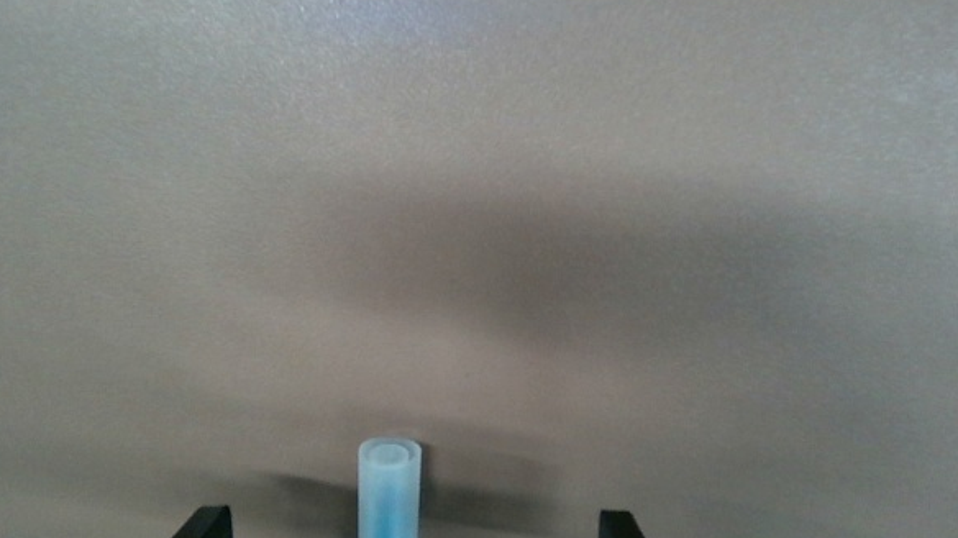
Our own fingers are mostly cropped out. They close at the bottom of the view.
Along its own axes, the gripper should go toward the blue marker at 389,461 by 8 mm to the left and 19 mm up.
